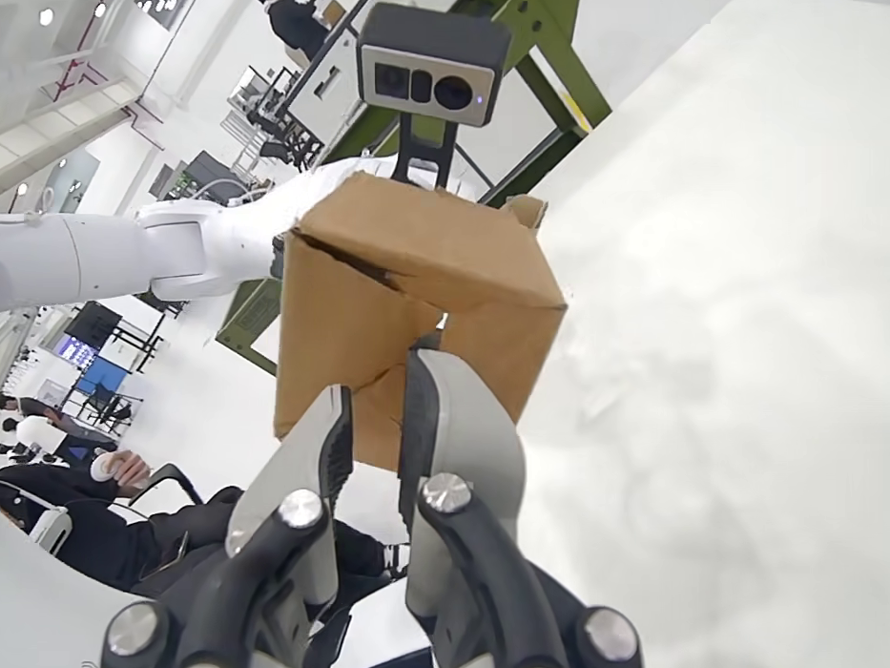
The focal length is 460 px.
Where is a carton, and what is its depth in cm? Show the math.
Pixel: (413, 285)
Edges: (281, 308), (550, 347)
Apparent span = √((550 − 281)² + (347 − 308)²) = 272 px
Real span ≈ 8.1 cm
Distance from the camera = focal length × real span ÷ apparent span = 460 × 8.1 ÷ 272 = 13.7 cm
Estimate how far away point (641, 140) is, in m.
0.48
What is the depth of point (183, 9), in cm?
517.6
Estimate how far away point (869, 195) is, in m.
0.28
